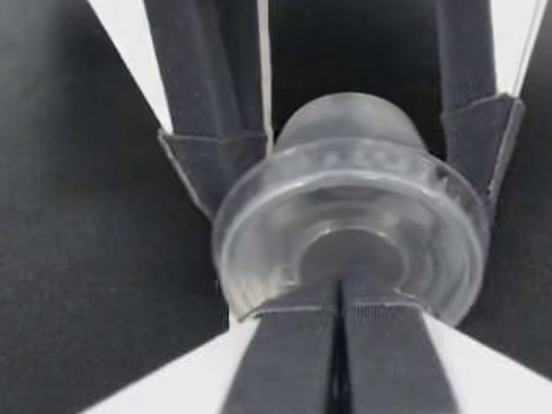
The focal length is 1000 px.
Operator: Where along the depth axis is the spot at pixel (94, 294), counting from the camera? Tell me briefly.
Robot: Seen from the camera, the spot at pixel (94, 294) lies at a depth of 7.5 inches.
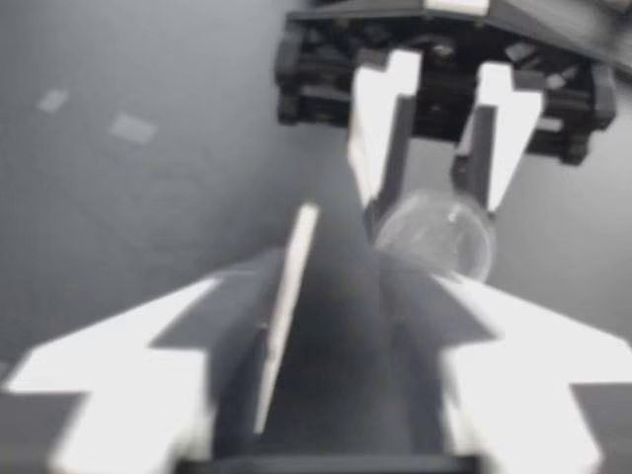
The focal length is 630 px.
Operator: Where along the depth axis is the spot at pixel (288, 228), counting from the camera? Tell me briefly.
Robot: Seen from the camera, the spot at pixel (288, 228) lies at a depth of 13.8 inches.
